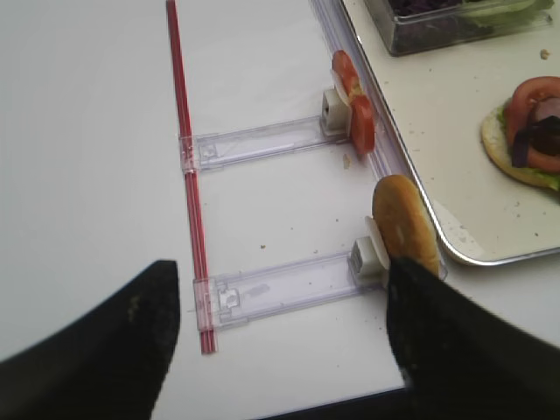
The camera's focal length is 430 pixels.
How far must I translate sideways so my jaws align with the tomato slice at pixel (362, 129)? I need it in inches. Answer in JSON. Positive means right.
Answer:
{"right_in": 2.6}
find the forward offset of the tomato slice at pixel (362, 129) from the fingertips along the approach axis
I need it in inches. Answer in JSON.
Answer:
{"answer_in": 9.1}
